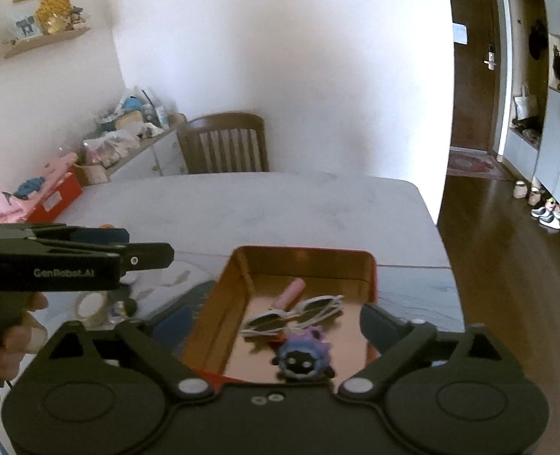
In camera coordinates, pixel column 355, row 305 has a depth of 0.34m.
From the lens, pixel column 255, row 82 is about 1.13m away.
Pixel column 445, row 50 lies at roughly 0.83m from the camera.
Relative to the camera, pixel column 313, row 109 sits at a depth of 1.15m.
